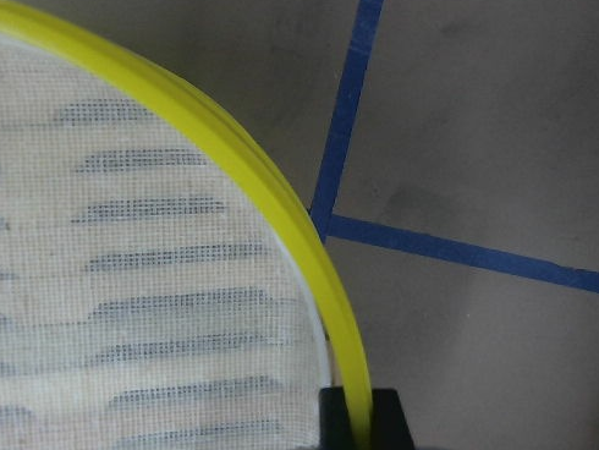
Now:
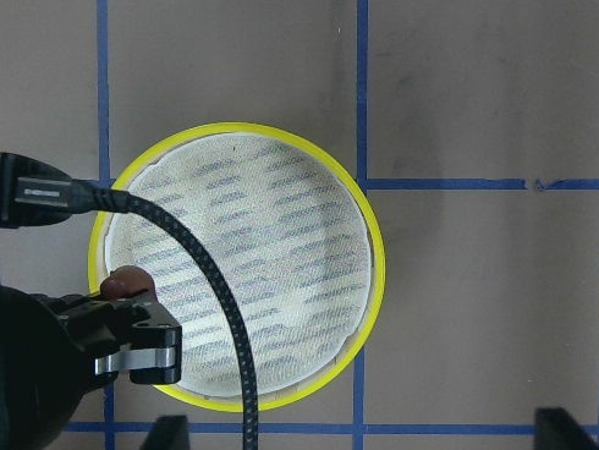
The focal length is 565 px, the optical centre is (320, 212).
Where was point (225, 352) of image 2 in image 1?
out of view
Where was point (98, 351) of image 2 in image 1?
moved
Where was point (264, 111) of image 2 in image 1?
[139, 14]
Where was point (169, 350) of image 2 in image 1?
out of view
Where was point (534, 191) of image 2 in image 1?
out of view
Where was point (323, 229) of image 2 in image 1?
[211, 356]
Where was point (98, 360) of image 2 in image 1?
moved
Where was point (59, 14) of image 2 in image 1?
out of view
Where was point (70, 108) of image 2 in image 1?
out of view
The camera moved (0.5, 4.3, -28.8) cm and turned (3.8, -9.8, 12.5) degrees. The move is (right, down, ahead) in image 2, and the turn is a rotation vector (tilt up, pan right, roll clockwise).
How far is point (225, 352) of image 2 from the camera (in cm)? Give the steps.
Match in image 1: out of view, so can't triangulate
Depth by eye: about 46.1 cm
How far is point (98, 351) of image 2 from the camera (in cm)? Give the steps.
Match in image 1: it moved, so can't triangulate
Depth by eye: about 24.7 cm
